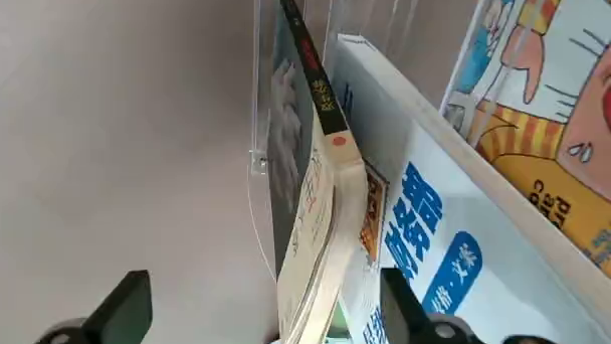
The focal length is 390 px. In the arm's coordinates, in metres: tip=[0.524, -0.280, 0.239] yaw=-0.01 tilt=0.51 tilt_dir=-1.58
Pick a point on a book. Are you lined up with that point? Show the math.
Book: at (317, 172)
Going straight down, the gripper lands at: (279, 81)
Error right in the image ≈ 0.021 m
Error up in the image ≈ 0.009 m (measured parallel to the ground, though from here the point appears below the landing spot)
Image right, in the arm's axes = (cos(yaw), sin(yaw)) = (cos(-0.01), sin(-0.01)) = (1.000, -0.010)
Image up, in the arm's axes = (-sin(yaw), cos(yaw)) = (0.010, 1.000)
Move = error right · image right + error up · image up = 0.021 · (1.000, -0.010) + 0.009 · (0.010, 1.000) = (0.021, 0.009) m
Target = tip + move = (0.524, -0.280) + (0.021, 0.009) = (0.545, -0.271) m
Distance to move = √(0.021² + 0.009²) = 0.023 m
Lined up (within 0.02 m)? 0.023 ≥ 0.02, so no
